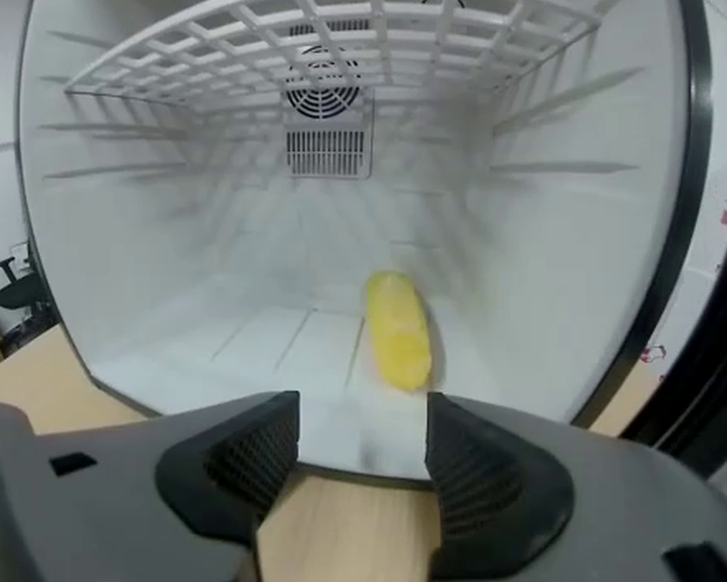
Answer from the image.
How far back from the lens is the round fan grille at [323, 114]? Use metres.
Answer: 0.218 metres
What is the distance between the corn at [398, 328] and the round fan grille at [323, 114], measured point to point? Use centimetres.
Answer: 22.3 centimetres
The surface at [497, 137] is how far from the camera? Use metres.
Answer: 0.179 metres
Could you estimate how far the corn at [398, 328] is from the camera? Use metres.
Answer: 0.198 metres
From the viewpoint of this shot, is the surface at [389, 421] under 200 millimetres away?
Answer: yes
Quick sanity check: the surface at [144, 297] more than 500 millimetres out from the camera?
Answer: no
